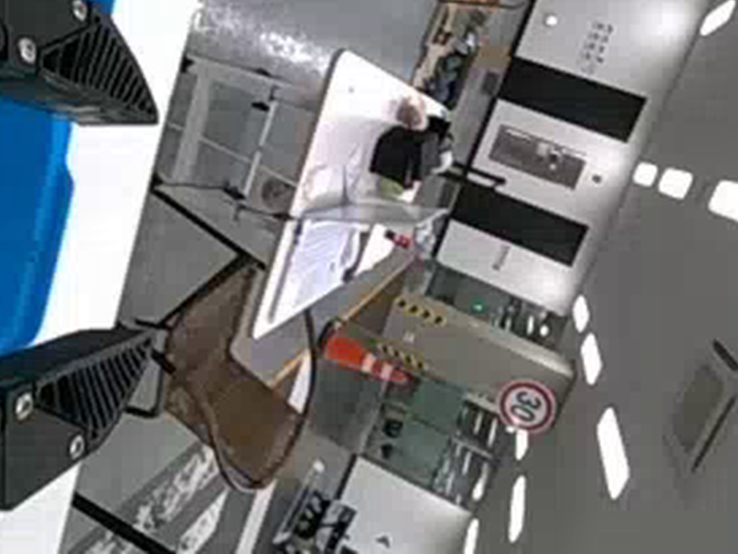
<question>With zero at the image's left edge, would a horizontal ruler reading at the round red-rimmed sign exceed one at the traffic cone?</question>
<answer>yes</answer>
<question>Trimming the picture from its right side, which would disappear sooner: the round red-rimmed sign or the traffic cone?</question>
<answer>the round red-rimmed sign</answer>
